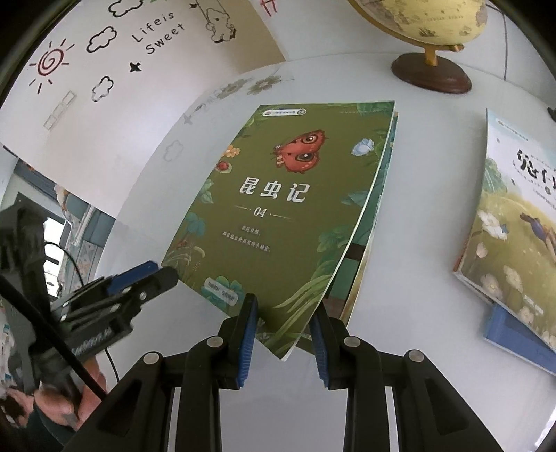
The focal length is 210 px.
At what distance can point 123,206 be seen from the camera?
1.381 feet

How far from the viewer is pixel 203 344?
75 millimetres

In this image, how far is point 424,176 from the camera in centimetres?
15.4

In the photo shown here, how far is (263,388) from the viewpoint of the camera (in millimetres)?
148

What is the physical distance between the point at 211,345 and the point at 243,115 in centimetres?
36.0

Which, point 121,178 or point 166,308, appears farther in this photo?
point 121,178

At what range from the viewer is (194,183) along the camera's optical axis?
0.956 ft

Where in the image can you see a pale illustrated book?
(514,223)

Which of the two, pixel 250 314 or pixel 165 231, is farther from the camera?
pixel 165 231

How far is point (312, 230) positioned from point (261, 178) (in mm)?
70

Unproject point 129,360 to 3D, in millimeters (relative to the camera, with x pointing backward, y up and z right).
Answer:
(-231, -174, -231)

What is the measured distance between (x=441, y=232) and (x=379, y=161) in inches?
2.97

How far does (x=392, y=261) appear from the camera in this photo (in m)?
0.145

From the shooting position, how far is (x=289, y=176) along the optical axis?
15.9cm

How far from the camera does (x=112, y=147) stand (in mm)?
868

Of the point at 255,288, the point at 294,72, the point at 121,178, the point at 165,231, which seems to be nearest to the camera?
the point at 255,288

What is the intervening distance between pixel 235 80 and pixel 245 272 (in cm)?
53.6

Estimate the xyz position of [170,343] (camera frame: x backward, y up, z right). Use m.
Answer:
(-0.205, -0.112, -0.127)
